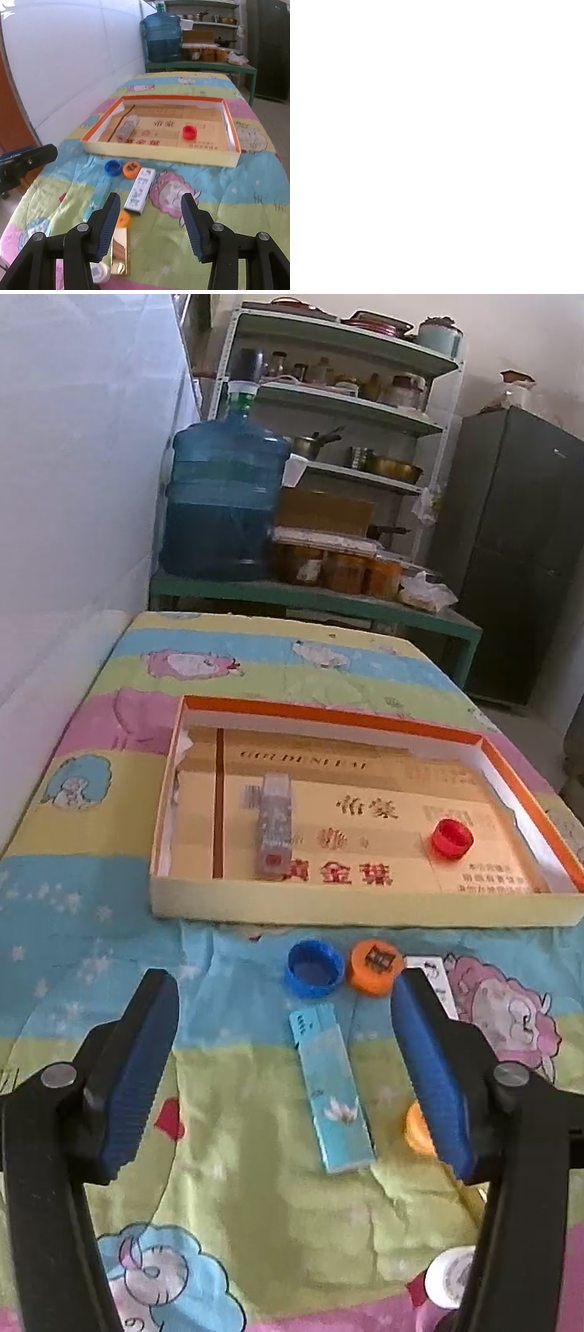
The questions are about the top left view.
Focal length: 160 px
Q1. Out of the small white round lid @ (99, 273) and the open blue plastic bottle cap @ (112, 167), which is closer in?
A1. Between the open blue plastic bottle cap @ (112, 167) and the small white round lid @ (99, 273), the nearer to the camera turns out to be the small white round lid.

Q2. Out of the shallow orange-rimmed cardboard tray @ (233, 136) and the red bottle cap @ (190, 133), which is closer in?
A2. Between the red bottle cap @ (190, 133) and the shallow orange-rimmed cardboard tray @ (233, 136), the nearer to the camera turns out to be the shallow orange-rimmed cardboard tray.

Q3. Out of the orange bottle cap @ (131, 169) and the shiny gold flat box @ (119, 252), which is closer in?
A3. Between the shiny gold flat box @ (119, 252) and the orange bottle cap @ (131, 169), the nearer to the camera turns out to be the shiny gold flat box.

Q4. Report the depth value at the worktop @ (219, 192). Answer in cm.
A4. The camera is separated from the worktop @ (219, 192) by 21.5 centimetres.

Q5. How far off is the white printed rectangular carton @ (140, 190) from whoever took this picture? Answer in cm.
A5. In camera coordinates, the white printed rectangular carton @ (140, 190) has a depth of 22.5 centimetres.

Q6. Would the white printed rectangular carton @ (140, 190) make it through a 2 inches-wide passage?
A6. Yes

